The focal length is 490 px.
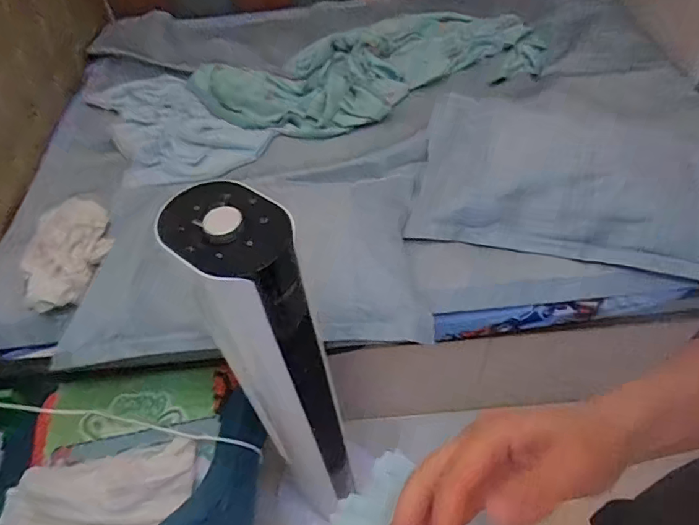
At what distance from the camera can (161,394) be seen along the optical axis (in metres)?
1.08

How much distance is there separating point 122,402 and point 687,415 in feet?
3.55

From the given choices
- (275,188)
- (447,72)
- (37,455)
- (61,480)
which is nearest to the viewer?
(61,480)

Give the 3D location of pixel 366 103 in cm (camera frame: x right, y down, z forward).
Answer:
(5.4, -50.7, 156.1)

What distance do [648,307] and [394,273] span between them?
0.56 m

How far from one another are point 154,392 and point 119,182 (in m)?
0.65

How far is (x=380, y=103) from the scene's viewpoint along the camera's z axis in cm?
155.7

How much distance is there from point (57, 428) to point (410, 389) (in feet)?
2.92

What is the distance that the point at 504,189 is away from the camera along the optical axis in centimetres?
112.0

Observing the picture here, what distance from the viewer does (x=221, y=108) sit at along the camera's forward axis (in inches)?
62.34

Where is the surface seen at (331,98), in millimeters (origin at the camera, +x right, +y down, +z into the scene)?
(-55, -498, 1487)

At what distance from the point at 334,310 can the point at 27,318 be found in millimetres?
693

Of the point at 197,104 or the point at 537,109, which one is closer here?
the point at 537,109

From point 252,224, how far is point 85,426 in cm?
81.1

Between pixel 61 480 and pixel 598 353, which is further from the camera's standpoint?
pixel 598 353

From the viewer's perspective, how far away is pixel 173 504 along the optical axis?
904 millimetres

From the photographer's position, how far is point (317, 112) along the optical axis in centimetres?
148.3

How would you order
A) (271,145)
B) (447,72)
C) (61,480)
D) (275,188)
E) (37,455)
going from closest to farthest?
1. (61,480)
2. (37,455)
3. (275,188)
4. (271,145)
5. (447,72)

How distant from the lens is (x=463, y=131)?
133.9cm

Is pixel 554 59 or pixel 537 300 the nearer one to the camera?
pixel 537 300

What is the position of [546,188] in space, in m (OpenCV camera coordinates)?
(0.443, -0.166, 1.102)

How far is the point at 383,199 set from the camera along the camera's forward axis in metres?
1.25

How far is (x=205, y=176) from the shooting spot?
1436mm
